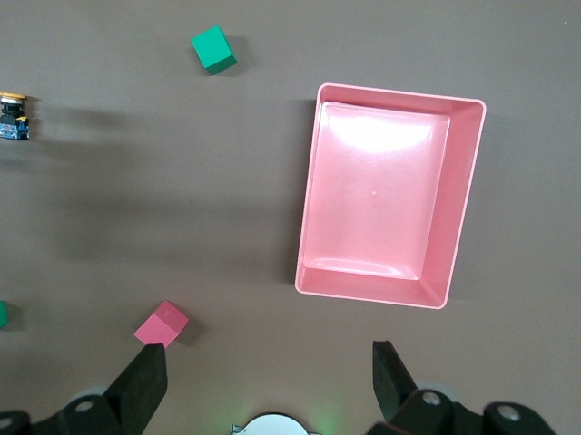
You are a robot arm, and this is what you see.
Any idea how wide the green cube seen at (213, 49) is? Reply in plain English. That'd be about 5.3 centimetres.
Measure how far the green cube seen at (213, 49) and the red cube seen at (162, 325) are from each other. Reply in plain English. Estimated: 47.8 centimetres.
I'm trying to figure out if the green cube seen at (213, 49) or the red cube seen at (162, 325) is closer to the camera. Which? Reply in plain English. Closer: the green cube
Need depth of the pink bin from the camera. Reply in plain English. Somewhere near 62.0 centimetres.
